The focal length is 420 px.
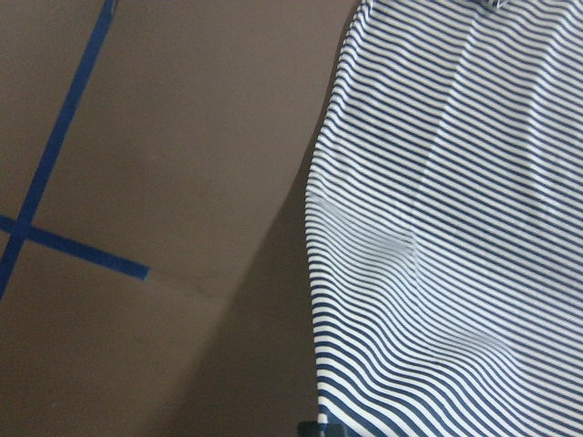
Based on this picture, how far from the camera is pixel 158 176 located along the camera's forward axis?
305mm

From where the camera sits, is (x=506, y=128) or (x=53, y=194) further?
(x=506, y=128)

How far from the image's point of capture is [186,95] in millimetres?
310

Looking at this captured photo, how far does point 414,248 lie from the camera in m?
0.31

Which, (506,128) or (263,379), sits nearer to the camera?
(263,379)

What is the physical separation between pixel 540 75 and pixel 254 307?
28.2 centimetres

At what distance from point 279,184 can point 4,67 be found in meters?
0.21

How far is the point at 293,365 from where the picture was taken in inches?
11.93

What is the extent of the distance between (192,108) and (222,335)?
0.543 ft

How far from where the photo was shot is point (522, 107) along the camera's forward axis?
32.5 centimetres

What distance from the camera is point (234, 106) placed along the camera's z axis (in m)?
0.31

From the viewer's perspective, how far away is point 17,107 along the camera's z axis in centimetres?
30.1

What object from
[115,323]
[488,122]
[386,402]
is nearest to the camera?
[386,402]

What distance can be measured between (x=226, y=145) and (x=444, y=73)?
17.5cm

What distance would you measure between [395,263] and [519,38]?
0.673ft

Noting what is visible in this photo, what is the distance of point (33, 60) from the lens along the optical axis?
0.30 meters

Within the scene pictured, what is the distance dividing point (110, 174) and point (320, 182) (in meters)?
0.15

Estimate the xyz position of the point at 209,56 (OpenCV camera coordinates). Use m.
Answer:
(-0.061, -0.121, 0.313)

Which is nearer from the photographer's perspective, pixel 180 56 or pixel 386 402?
pixel 386 402

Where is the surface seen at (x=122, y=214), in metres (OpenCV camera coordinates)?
(-0.120, -0.005, 0.301)

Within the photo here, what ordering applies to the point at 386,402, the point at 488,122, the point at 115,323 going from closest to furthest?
the point at 386,402 < the point at 115,323 < the point at 488,122

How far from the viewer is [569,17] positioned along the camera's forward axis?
0.34 metres

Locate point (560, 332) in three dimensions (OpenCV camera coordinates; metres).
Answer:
(0.199, 0.083, 0.312)
